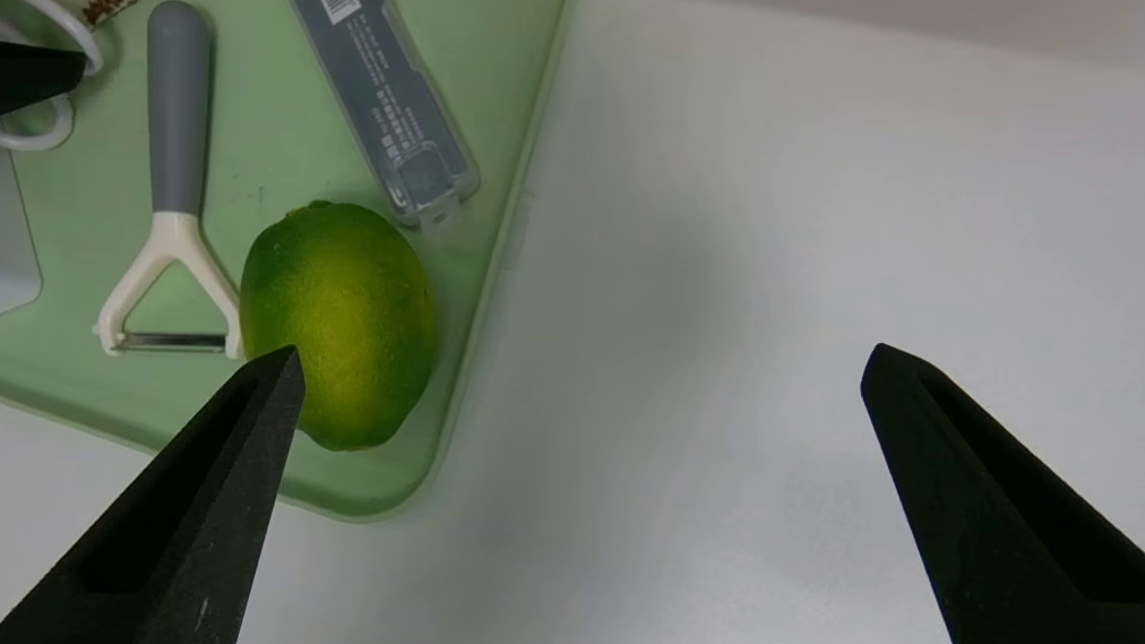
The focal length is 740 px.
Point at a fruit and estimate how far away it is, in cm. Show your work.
Pixel: (333, 284)
Opposite edges: (274, 224), (408, 411)
Apparent size = √((408 - 274)² + (411 - 224)²) = 230 px
Real size ≈ 7.5 cm
Depth = focal length × real size / apparent size = 740 × 7.5 / 230 = 24.1 cm
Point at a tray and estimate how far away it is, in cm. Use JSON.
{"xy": [26, 358], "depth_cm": 32.1}
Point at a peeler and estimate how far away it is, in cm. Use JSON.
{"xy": [177, 24], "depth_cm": 28.8}
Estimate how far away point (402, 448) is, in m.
0.287
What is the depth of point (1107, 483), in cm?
24.2
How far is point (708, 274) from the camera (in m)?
0.269
